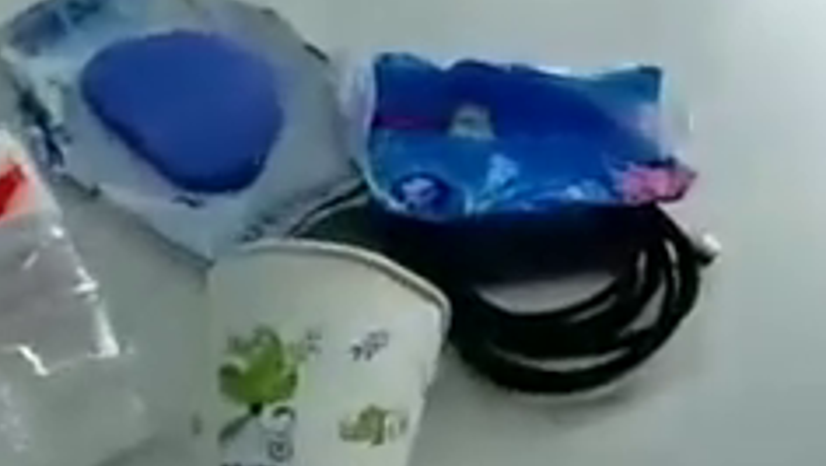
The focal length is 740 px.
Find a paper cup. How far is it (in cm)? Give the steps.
Pixel: (323, 327)
Opposite edges: (206, 376), (418, 423)
Size in pixels = √((418 - 206)² + (423 - 376)²) = 217 px
Physical size ≈ 5.6 cm
Depth = focal length × physical size / size in pixels = 740 × 5.6 / 217 = 19.1 cm
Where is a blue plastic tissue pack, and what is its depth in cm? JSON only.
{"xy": [176, 99], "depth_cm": 31.1}
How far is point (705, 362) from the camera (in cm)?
26.1
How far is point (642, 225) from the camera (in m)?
0.282
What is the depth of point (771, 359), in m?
0.265
